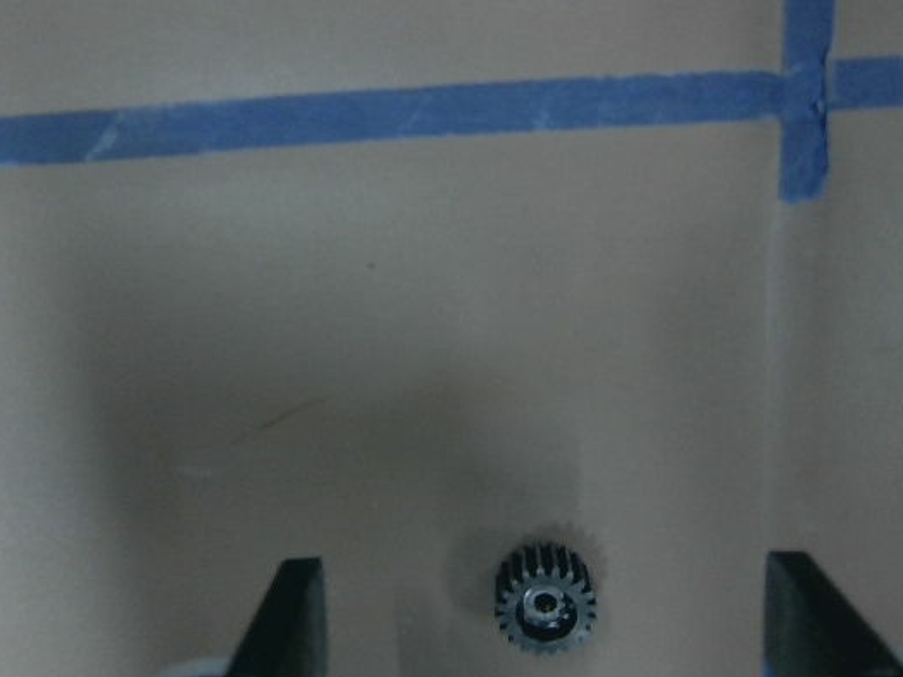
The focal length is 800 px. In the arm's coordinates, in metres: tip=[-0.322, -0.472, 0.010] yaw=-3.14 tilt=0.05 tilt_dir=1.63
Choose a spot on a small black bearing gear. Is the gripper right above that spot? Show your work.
Small black bearing gear: pixel (545, 598)
Spot straight below the gripper: (534, 536)
Gap right in the picture ≈ 0.002 m
Gap up in the picture ≈ -0.013 m
Picture right, in the arm's axes = (cos(yaw), sin(yaw)) = (cos(-3.14), sin(-3.14)) = (-1.000, -0.002)
Picture up, in the arm's axes = (-sin(yaw), cos(yaw)) = (0.002, -1.000)
Move = gap right × picture right + gap up × picture up = 0.002 × (-1.000, -0.002) + (-0.013) × (0.002, -1.000) = (-0.002, 0.013) m
Target = tip + move = (-0.322, -0.472) + (-0.002, 0.013) = (-0.324, -0.459) m
Length of the move = √((-0.002)² + 0.013²) = 0.013 m
Lined up (within 0.02 m)? 0.013 < 0.02, so yes
